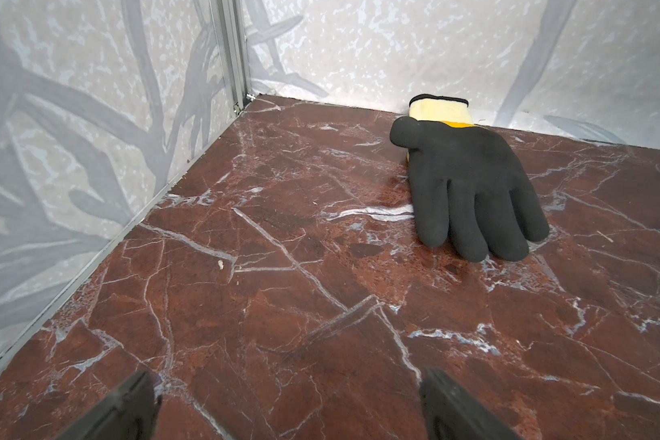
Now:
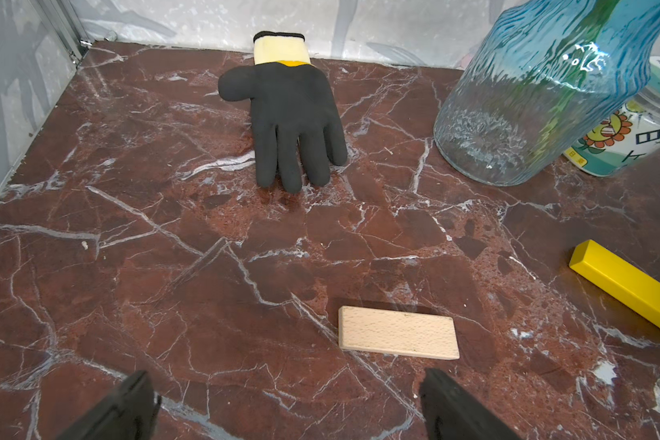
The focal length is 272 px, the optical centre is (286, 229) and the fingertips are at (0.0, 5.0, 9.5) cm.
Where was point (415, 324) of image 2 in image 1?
out of view
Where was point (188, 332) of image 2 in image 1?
[323, 411]
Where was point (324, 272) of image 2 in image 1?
[528, 387]
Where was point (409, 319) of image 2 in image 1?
out of view
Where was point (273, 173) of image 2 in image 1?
[445, 232]
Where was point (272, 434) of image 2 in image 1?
out of view
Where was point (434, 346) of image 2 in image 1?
out of view
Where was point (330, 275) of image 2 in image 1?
[539, 395]
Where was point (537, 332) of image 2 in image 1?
out of view
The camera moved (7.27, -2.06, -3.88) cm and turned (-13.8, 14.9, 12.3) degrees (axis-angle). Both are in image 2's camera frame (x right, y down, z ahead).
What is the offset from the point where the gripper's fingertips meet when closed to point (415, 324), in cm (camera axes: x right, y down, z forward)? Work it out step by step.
In image 1: out of view, so can't triangulate
Depth by eye ≈ 21.5 cm
Right of the camera ≈ 10.2 cm
Down from the camera ≈ 7.0 cm
From the fingertips = (right, down, depth) - fingertips = (10.2, 7.0, 21.5) - (0.0, 5.0, 9.5) = (10.2, 2.0, 12.0) cm
Would closing now pinch that exact spot? no
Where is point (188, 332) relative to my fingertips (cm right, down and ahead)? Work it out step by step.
In image 1: (323, 411)
Lens distortion: small
Corrected for the turn = (323, 411) rotated by (13.8, -14.9, -12.3) degrees = (279, 323)
Disparity in x = 279 - 188 = 91 px
Pixels from centre = 279 - 286 = -7 px
Depth = (focal length · move right - pixels from centre · move ahead) / disparity = (272 · 7.27 - (-7) · (-3.88)) / 91 = (1977.44 - 27.16) / 91 = 1950.28 / 91 = 21.4 cm
Right of the camera ≈ -7.8 cm
Down from the camera ≈ 7.6 cm
From the fingertips = (right, down, depth) - fingertips = (-7.8, 7.6, 21.4) - (0.0, 5.0, 9.5) = (-7.8, 2.6, 11.9) cm
Would closing now pinch that exact spot? no
